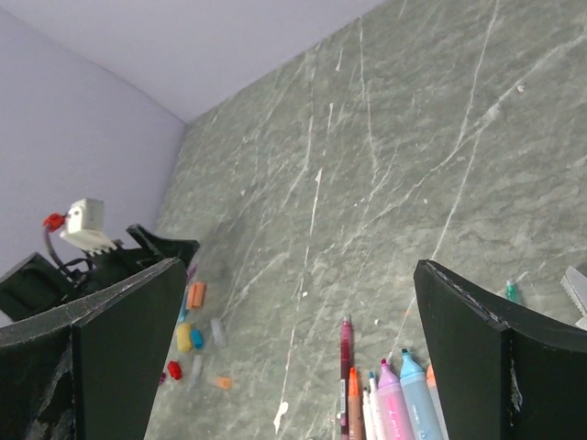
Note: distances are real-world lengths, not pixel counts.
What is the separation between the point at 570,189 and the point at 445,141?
137 mm

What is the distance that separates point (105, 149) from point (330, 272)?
2.141 ft

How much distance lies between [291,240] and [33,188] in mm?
553

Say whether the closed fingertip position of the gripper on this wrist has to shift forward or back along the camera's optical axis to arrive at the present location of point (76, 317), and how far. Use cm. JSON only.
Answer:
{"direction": "back", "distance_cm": 5.8}

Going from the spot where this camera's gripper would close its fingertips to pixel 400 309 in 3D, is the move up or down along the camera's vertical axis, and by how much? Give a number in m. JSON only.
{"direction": "down", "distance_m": 0.067}

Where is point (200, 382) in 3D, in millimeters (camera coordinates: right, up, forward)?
(-128, -226, 559)

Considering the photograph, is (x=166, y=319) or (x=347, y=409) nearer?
(x=166, y=319)

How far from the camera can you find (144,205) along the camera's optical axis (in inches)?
36.33

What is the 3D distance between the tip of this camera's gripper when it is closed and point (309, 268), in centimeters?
34.1

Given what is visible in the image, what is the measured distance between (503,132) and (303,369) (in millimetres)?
318

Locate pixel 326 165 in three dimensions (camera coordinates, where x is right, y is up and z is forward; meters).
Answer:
(0.045, 0.074, 0.542)

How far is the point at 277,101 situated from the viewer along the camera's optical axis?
713 millimetres

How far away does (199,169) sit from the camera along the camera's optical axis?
843mm

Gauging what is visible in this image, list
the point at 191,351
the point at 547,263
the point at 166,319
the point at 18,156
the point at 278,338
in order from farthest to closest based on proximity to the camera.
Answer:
the point at 18,156
the point at 191,351
the point at 278,338
the point at 547,263
the point at 166,319

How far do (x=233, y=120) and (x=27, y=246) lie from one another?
45.0cm

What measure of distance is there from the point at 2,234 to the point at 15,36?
1.276ft

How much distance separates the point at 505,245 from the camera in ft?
1.063

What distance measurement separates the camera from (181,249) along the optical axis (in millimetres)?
594

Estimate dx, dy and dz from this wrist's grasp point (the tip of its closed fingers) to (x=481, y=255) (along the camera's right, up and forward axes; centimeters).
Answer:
(16.1, -1.3, 18.6)

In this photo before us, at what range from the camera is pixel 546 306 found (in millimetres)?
285

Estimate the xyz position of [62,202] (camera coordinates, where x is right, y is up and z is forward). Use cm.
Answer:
(-45.4, 3.5, 80.7)

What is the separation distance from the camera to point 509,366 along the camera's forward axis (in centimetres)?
7.5

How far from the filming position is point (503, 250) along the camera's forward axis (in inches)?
12.75

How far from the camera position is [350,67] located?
1.927 feet

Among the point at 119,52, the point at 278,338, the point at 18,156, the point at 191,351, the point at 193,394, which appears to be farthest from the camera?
the point at 119,52

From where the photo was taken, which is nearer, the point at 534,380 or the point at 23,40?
the point at 534,380

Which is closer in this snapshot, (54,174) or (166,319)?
(166,319)
